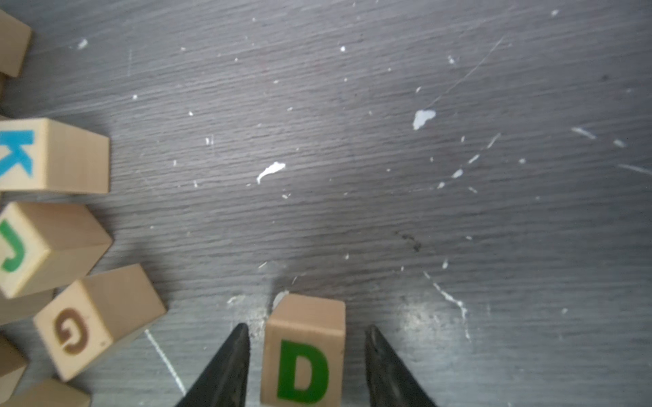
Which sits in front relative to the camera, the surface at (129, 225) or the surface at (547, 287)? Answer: the surface at (547, 287)
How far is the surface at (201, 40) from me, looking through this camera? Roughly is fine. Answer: Estimated at 0.12 m.
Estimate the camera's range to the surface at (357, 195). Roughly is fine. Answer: Somewhere near 0.11 m.
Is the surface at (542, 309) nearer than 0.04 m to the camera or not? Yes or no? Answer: no
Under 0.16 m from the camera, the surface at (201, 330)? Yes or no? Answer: yes
